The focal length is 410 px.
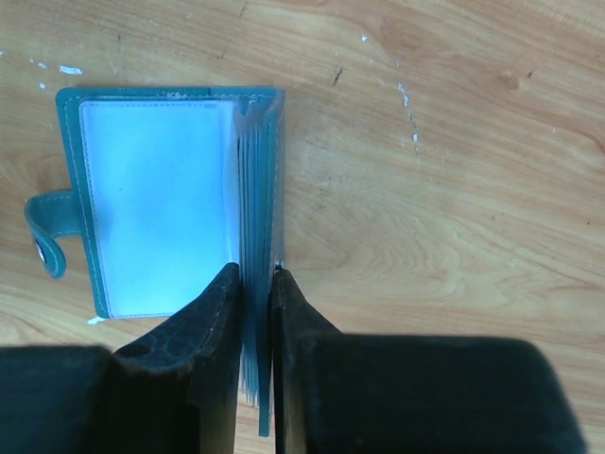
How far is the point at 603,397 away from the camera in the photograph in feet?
0.792

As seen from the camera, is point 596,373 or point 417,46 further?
point 596,373

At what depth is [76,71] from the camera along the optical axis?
15.2 centimetres

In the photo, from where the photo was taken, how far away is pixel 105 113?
0.155m

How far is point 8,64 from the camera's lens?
0.148 metres

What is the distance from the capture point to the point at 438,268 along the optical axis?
200mm

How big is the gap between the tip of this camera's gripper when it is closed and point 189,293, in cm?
5.2

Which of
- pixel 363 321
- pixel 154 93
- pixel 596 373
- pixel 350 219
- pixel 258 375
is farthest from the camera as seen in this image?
pixel 596 373

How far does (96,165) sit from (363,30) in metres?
0.119

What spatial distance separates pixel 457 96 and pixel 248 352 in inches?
5.20

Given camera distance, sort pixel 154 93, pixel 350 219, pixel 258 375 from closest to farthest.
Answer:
pixel 258 375 → pixel 154 93 → pixel 350 219

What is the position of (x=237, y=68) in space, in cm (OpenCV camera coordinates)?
(-2.6, -6.3, 15.9)

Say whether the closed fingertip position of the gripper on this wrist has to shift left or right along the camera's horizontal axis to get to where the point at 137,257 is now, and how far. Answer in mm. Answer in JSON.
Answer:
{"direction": "left", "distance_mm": 57}

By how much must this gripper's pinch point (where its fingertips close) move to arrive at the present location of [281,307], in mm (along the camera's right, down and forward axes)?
(11, 3, -46)

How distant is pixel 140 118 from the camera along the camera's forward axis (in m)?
0.156

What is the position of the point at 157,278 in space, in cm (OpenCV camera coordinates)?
(-6.6, 2.3, 18.0)

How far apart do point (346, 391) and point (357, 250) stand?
0.162 meters

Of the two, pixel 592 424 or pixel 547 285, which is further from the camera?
pixel 592 424

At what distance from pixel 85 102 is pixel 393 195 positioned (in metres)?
0.134

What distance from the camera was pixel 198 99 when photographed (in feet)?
0.517

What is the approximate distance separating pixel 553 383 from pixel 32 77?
0.186 m

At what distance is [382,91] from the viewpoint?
16.8 centimetres

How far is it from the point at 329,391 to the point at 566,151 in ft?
0.648

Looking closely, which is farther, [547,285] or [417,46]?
[547,285]

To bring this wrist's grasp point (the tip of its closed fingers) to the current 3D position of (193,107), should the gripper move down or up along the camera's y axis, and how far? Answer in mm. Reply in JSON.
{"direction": "up", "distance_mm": 64}

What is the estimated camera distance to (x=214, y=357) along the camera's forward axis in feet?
0.264

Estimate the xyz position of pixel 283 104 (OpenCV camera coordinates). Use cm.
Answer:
(-0.8, -5.0, 16.4)
